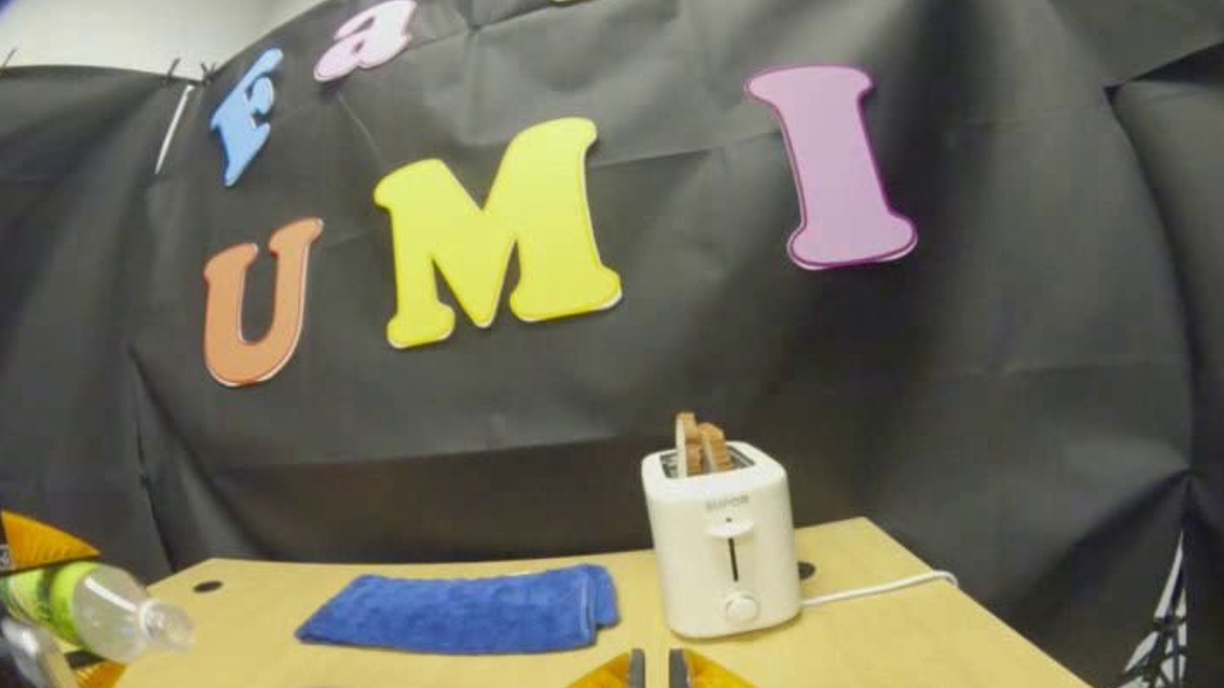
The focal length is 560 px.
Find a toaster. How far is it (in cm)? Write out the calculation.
Pixel: (721, 518)
Endpoints: (655, 549), (793, 526)
Span in pixels = √((793 - 655)² + (549 - 526)²) = 140 px
Actual span ≈ 11.6 cm
Distance = focal length × actual span / span in pixels = 560 × 11.6 / 140 = 46.4 cm
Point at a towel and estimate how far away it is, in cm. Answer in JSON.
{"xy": [530, 612], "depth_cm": 51.9}
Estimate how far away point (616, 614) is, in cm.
51.8
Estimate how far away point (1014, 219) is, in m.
0.506
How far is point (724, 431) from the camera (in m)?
0.659
